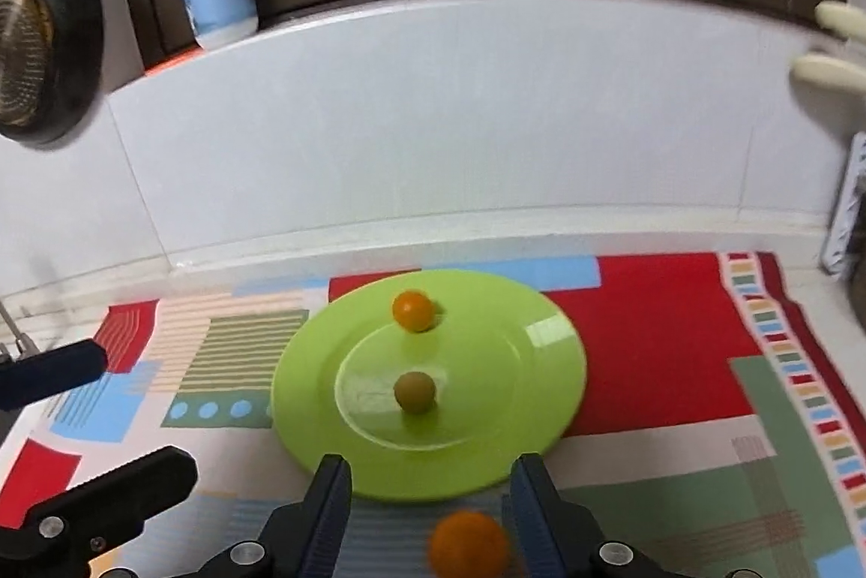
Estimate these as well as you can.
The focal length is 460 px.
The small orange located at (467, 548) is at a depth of 20 cm.
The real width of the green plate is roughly 21 cm.
